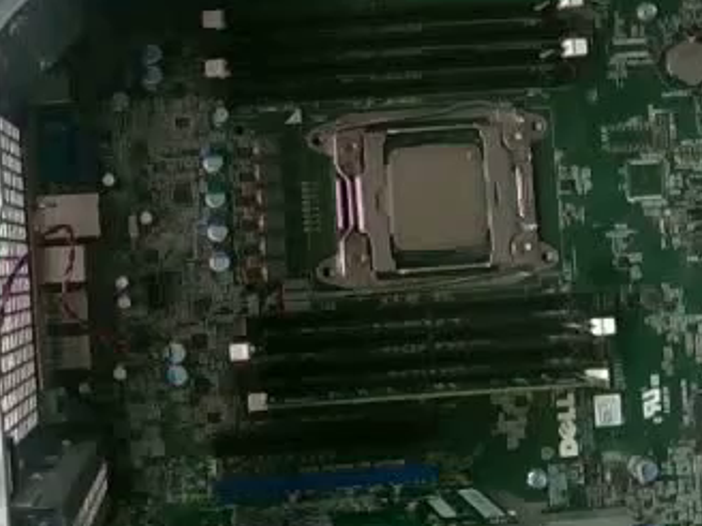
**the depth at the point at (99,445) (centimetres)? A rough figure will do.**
33

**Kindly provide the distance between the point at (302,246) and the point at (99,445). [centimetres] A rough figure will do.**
12

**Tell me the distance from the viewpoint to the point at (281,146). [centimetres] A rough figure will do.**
36

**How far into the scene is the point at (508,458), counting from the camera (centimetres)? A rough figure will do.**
37

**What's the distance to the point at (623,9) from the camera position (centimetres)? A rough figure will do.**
38

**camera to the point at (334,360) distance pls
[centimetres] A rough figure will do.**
36

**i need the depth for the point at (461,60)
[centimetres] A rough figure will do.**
37

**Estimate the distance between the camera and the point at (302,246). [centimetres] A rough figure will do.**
36

